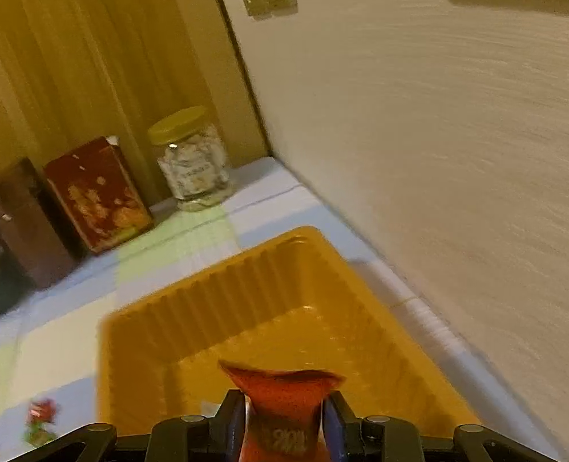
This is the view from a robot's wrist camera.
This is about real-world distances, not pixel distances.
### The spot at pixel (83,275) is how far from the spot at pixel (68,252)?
5.3 cm

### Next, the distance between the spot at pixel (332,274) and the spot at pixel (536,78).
21.3 cm

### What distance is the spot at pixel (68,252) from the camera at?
60.8 cm

